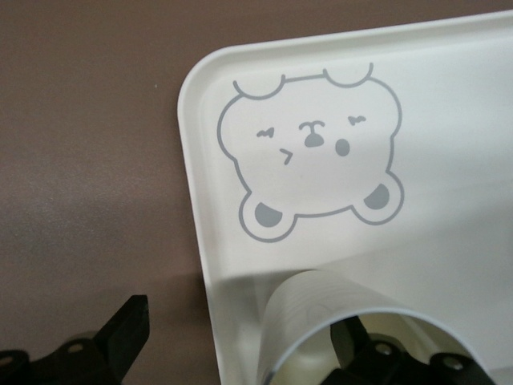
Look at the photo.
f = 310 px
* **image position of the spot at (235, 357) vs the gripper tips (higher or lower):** lower
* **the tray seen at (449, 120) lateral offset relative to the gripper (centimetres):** right: 11.8
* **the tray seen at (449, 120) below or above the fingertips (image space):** above
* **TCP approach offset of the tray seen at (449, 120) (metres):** 0.020
